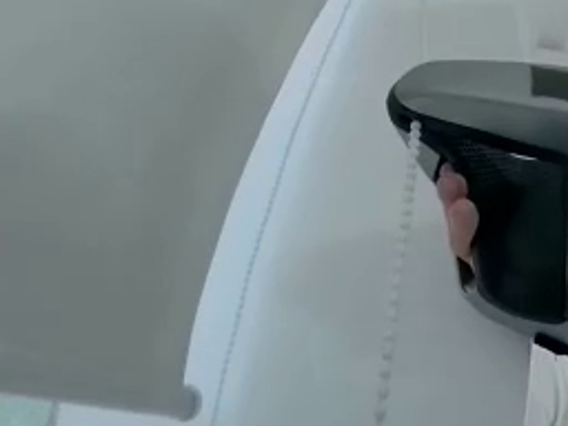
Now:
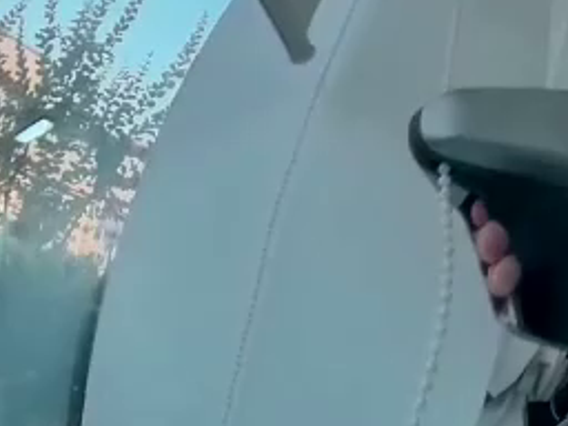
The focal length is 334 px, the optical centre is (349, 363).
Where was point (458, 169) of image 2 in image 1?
on the gripper
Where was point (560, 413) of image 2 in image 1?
out of view
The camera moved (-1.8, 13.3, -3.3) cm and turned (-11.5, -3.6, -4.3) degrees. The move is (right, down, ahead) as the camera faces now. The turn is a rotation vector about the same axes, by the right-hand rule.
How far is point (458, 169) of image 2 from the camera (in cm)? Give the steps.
In image 1: it moves with the camera, so can't triangulate
Depth by eye ≈ 11.4 cm
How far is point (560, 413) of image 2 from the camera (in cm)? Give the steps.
In image 1: out of view, so can't triangulate
Depth by eye ≈ 52.8 cm
